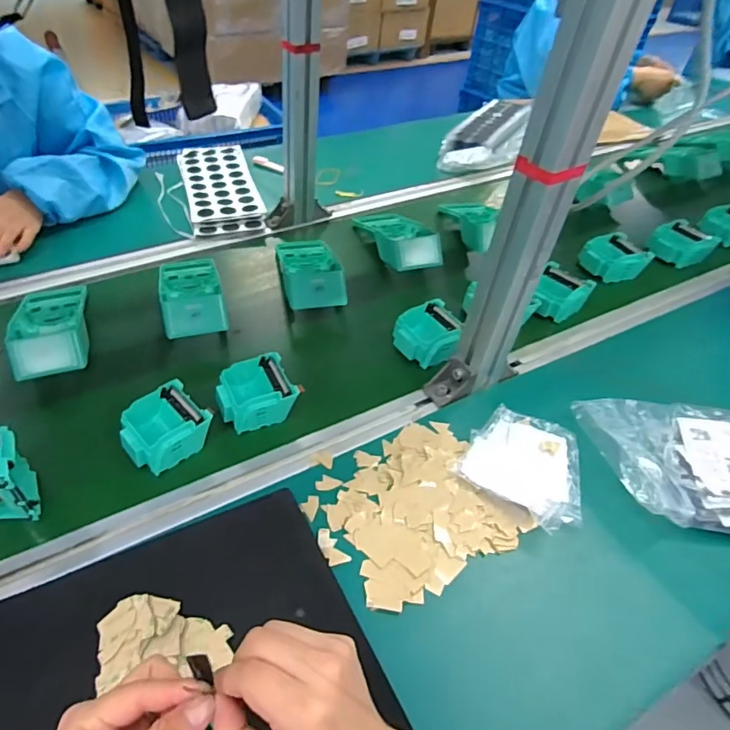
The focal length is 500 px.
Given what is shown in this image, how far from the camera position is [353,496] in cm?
48.3

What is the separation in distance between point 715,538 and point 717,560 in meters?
0.020

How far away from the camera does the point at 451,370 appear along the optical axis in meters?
0.594

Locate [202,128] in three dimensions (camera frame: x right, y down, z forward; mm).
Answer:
(-581, -836, 1715)

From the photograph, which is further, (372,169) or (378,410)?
(372,169)

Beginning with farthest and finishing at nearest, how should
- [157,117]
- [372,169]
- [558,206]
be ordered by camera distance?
[157,117] > [372,169] > [558,206]

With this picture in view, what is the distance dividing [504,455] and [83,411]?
1.537ft

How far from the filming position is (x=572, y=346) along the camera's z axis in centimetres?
68.4

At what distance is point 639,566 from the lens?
485 millimetres

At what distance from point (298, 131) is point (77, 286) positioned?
0.400 m

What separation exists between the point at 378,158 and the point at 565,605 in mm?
899

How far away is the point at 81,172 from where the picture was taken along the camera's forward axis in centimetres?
77.0

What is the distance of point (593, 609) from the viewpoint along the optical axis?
452 mm

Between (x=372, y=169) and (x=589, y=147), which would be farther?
(x=372, y=169)

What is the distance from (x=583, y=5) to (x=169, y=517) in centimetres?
51.9

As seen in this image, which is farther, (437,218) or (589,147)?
(437,218)

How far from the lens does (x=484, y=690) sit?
0.388 m

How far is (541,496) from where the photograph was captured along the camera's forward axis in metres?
0.502

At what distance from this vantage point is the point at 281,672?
0.248 meters

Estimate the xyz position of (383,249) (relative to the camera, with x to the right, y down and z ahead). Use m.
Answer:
(0.023, -0.178, 0.774)

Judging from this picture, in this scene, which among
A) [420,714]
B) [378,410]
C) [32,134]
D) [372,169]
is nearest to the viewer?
[420,714]

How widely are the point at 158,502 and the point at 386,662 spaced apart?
24.9 cm

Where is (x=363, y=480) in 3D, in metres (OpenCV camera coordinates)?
(-0.004, 0.116, 0.498)
